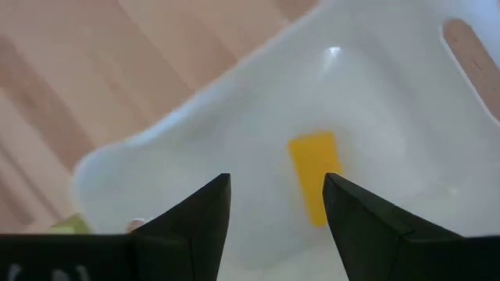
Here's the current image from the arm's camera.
Which way must you shift to be aligned with the yellow block at (315, 176): left or right?

Pretty sure it's right.

How far is the yellow block at (315, 176) in front of your fingers, counting only the gripper's forward direction (centimetres)?

It's 6.8 cm.

